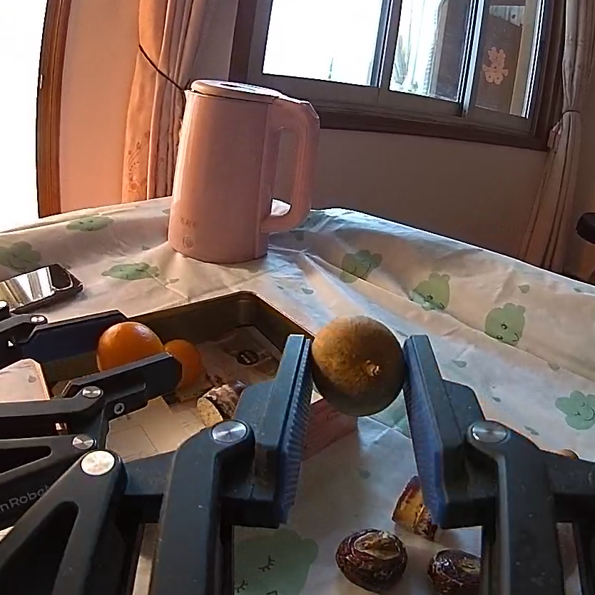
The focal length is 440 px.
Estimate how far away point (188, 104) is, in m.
0.49
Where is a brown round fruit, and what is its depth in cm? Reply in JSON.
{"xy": [374, 558], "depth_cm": 17.6}
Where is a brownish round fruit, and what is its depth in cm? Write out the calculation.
Location: (357, 359)
Edges: (356, 316), (361, 415)
Apparent size = sqrt((361 - 356)**2 + (415 - 316)**2) = 99 px
Real size ~ 2.6 cm
Distance = focal length * real size / apparent size = 440 * 2.6 / 99 = 11.6 cm
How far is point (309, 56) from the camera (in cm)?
142.1
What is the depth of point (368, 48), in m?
1.55
